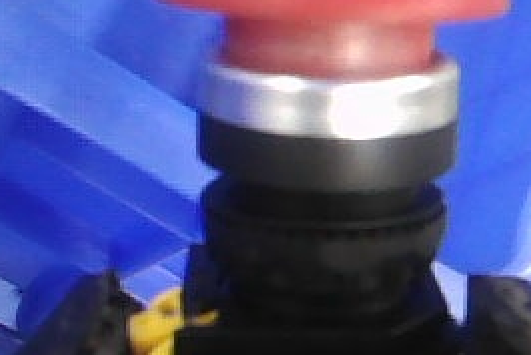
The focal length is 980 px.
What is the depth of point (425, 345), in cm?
11.0
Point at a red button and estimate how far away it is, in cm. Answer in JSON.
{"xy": [345, 13], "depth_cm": 9.2}
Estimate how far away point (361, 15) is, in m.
0.092
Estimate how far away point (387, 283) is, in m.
0.109
